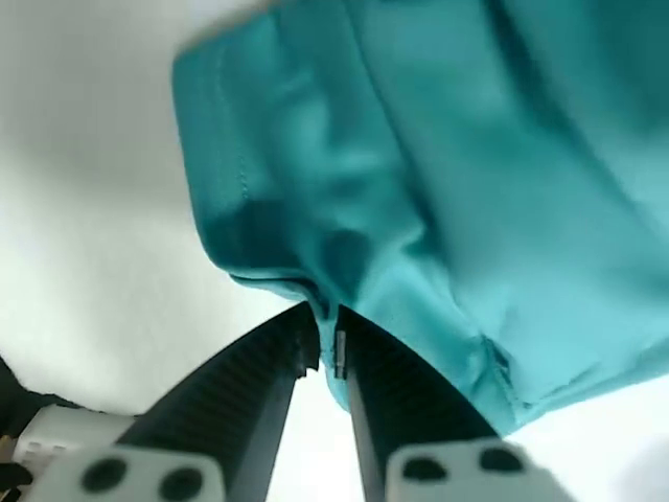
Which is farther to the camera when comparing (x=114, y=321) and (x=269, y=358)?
(x=114, y=321)

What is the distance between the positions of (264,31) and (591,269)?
0.103m

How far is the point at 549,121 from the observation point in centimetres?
11.3

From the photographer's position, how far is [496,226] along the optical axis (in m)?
0.125

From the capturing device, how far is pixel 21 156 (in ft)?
0.443

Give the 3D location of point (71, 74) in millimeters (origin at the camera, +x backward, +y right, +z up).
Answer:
(-121, -70, 45)

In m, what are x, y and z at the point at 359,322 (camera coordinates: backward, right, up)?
(-0.128, 0.004, -0.019)

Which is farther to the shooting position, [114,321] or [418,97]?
[114,321]

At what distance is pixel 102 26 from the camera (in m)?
0.113

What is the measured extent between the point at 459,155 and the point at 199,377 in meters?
0.080

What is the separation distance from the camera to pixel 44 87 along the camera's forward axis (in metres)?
0.123

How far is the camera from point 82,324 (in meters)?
0.169

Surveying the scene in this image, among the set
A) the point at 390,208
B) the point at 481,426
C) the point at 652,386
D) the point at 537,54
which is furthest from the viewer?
the point at 652,386

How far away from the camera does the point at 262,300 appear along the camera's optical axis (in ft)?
0.506

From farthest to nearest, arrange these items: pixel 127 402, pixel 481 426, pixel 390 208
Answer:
pixel 127 402 → pixel 390 208 → pixel 481 426

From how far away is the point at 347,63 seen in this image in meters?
0.112

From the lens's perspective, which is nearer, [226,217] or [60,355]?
[226,217]

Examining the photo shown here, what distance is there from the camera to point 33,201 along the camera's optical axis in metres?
0.143

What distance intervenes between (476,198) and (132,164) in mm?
95

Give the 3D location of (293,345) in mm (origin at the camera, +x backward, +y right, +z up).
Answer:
(-117, -13, -23)

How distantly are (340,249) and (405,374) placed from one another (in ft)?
0.143

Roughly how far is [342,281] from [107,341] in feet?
0.316

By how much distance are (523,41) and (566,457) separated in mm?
154
